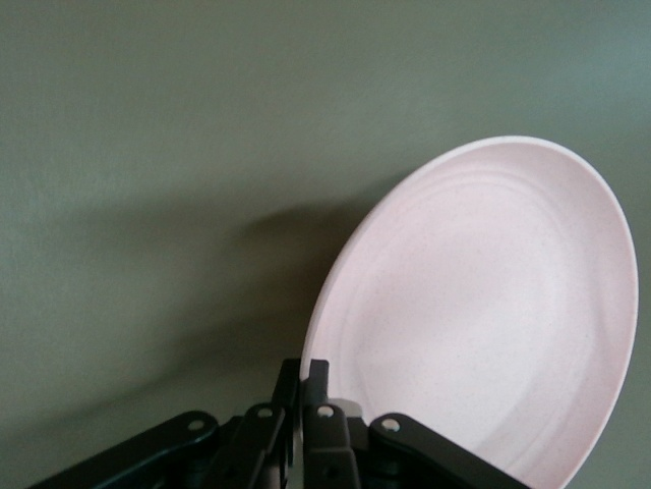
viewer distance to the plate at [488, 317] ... 20.7 centimetres
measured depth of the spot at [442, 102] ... 24.4 centimetres
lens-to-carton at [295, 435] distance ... not in this picture
